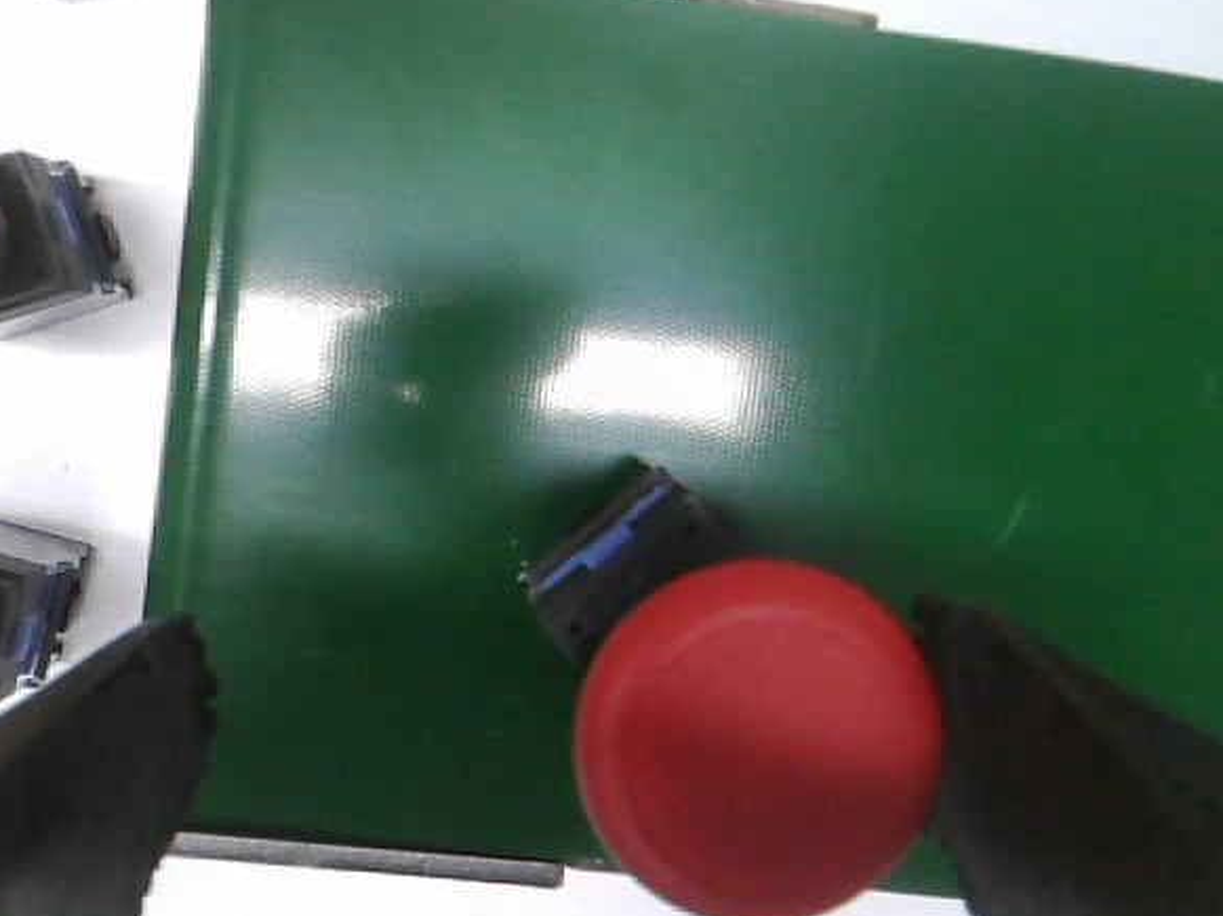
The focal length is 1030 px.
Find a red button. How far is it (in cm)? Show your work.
Pixel: (760, 725)
Endpoints: (575, 741), (939, 741)
Size in pixels = 939 - 575 = 364 px
True size ≈ 3.8 cm
Distance from the camera = focal length × true size / size in pixels = 1030 × 3.8 / 364 = 10.8 cm
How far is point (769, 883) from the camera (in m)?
0.108
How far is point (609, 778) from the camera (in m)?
0.109
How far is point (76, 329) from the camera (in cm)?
23.7
